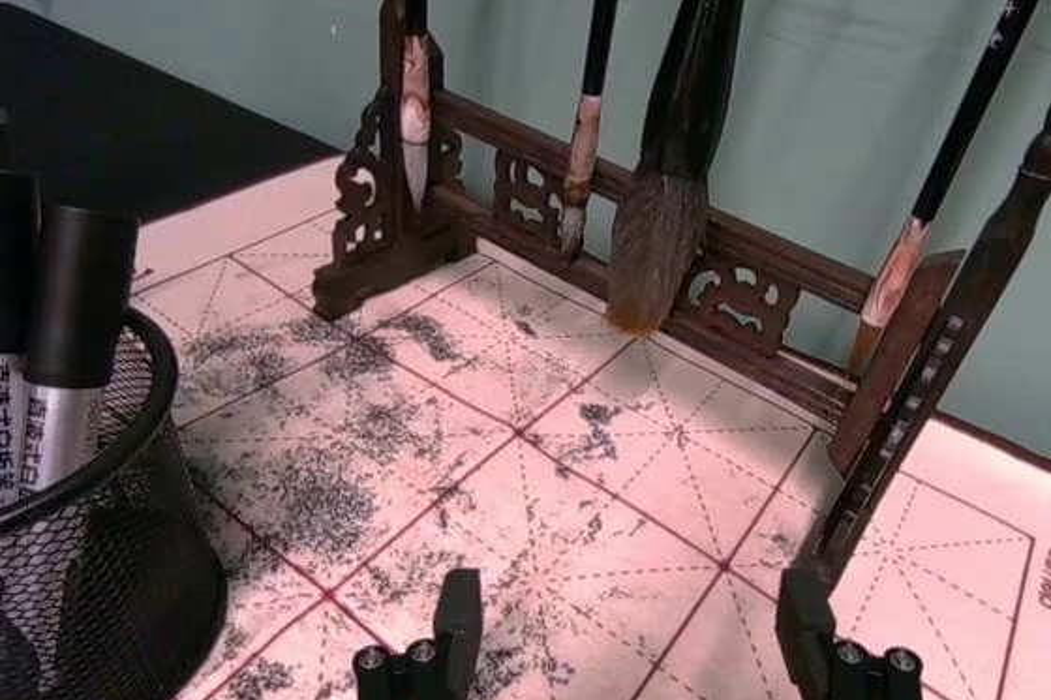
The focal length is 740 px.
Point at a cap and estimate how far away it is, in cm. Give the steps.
Position in the image: (85, 244)
Edge pixels: (69, 386), (90, 211)
Apparent span = sqrt((90 - 69)^2 + (386 - 211)^2) = 176 px
Real span ≈ 4.1 cm
Distance = focal length * real span / apparent span = 740 * 4.1 / 176 = 17.2 cm
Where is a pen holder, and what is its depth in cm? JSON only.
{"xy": [109, 565], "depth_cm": 17.4}
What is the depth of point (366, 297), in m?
0.36
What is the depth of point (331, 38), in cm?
45.9
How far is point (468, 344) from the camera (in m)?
0.35
